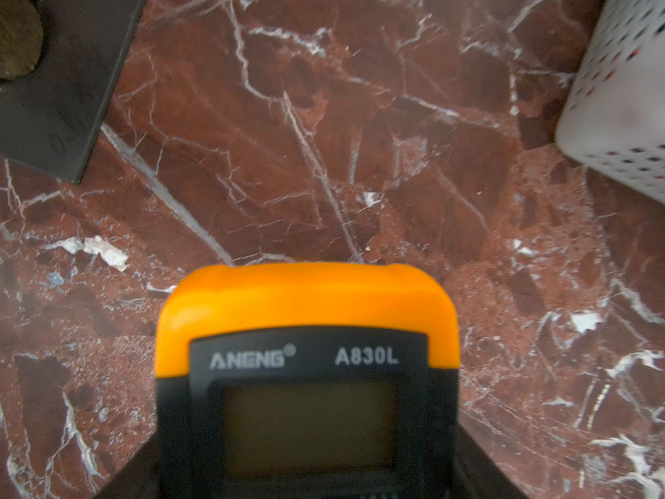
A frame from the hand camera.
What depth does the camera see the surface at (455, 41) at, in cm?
The surface at (455, 41) sits about 20.8 centimeters away.
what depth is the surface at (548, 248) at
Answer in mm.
It's roughly 212 millimeters from the lens.
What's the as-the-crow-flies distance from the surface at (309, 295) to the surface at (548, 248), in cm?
My estimate is 22.0 centimeters.
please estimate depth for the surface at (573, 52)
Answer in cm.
Close to 21.8 centimeters.
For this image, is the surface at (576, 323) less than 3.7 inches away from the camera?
No.
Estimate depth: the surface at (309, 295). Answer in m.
Looks like 0.059 meters.
